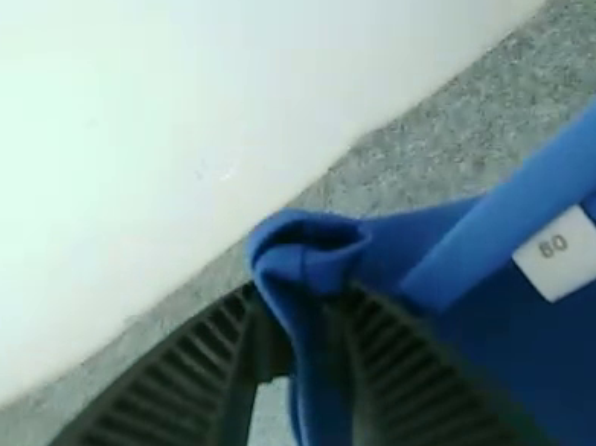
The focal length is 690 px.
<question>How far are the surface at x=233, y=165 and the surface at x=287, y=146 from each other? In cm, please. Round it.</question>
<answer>~3 cm.</answer>
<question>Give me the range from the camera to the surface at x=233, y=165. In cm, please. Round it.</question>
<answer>~36 cm.</answer>
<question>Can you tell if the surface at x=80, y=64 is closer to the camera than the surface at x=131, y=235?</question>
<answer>Yep.</answer>
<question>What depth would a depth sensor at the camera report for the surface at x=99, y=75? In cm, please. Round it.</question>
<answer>~31 cm.</answer>
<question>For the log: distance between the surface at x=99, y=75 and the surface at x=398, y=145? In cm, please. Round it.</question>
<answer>~14 cm.</answer>
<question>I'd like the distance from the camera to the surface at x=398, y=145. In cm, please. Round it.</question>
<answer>~33 cm.</answer>
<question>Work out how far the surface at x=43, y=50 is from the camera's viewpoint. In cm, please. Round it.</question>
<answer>~30 cm.</answer>
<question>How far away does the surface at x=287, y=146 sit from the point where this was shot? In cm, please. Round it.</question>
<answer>~36 cm.</answer>
